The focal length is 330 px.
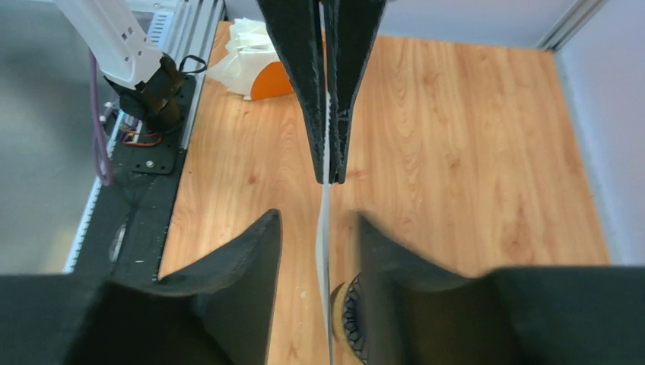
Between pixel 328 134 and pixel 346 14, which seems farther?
pixel 328 134

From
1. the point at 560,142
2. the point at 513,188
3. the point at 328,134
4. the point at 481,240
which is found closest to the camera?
the point at 328,134

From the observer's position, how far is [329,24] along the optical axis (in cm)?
9.6

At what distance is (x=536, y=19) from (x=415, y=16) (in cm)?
25.3

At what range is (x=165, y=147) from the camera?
541 millimetres

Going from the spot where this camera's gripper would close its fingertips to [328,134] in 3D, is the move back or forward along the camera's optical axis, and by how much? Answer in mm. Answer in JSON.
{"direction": "back", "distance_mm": 27}

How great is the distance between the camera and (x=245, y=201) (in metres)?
0.524

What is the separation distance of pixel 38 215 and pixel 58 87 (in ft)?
0.796

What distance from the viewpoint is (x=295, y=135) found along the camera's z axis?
1.891 feet

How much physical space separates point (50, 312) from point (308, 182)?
512 mm

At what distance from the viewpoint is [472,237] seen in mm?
525

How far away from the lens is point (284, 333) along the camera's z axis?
454 mm

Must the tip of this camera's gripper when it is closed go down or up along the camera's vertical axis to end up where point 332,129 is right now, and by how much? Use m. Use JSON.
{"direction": "up", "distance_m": 0.037}

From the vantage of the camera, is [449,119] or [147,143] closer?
[147,143]

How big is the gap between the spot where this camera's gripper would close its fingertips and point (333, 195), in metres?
0.389

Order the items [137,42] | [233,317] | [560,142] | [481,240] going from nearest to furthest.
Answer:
[233,317] < [137,42] < [481,240] < [560,142]

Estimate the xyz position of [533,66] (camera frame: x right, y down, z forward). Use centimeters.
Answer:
(44.8, -23.8, 67.5)

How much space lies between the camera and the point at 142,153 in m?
0.535

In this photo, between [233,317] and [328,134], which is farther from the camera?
[328,134]

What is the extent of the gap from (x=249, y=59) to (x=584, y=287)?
0.530 meters

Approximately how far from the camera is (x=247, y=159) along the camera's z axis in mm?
553

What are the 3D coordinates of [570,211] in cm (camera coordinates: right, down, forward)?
(42.9, 5.2, 55.3)

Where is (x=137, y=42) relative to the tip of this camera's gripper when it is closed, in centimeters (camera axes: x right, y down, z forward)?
(-21.5, -18.6, 24.4)

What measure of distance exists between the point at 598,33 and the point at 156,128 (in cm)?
83.1

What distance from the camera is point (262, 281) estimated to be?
0.118m

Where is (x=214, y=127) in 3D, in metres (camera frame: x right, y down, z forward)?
(-0.185, -0.094, 0.573)

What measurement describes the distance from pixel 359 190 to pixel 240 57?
283 millimetres
